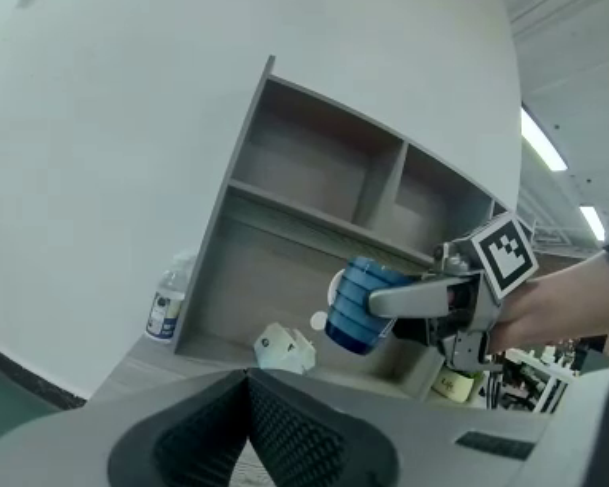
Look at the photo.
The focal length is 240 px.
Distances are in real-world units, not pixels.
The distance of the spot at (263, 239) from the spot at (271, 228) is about 3.3 centimeters.
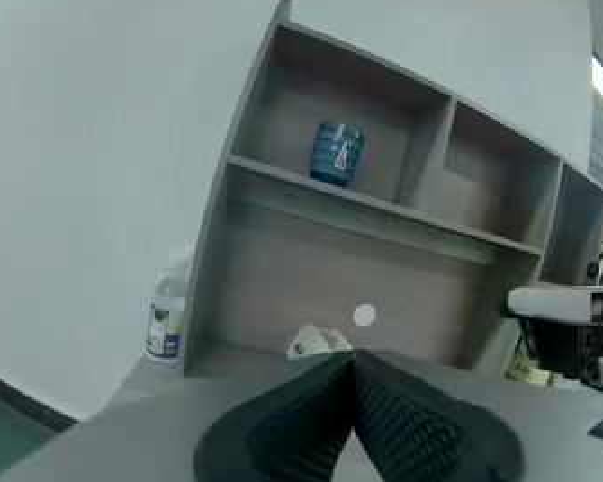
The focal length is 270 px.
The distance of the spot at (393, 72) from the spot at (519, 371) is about 78.5 centimeters.
